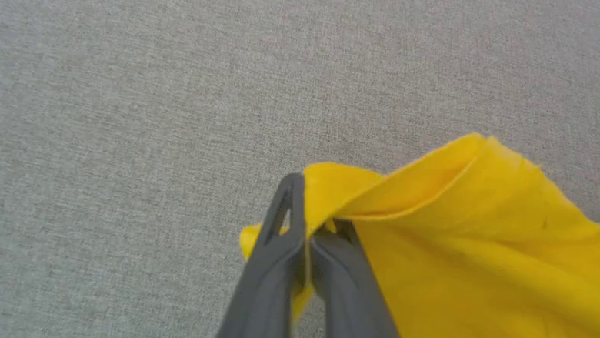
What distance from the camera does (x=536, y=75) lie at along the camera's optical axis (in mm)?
224

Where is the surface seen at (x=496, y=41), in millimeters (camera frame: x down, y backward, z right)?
(-81, -229, 125)

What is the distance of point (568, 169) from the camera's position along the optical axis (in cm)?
20.1

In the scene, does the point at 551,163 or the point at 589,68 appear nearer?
the point at 551,163

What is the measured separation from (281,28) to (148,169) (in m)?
0.104

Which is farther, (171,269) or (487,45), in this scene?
(487,45)

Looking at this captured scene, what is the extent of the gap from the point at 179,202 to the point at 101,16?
0.109 m

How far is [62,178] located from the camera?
0.166 metres

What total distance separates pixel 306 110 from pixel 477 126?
95 mm

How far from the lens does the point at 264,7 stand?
21.2 cm

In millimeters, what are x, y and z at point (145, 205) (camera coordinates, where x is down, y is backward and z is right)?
(15, -166, -66)

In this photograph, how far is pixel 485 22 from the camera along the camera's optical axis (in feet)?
0.774

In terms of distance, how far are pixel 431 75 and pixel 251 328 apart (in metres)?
0.188

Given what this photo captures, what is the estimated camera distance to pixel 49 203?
0.162 meters

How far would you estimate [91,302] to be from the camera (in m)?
0.155

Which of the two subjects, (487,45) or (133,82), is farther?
(487,45)

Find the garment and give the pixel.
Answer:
[561,293]

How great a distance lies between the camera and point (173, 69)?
0.617ft
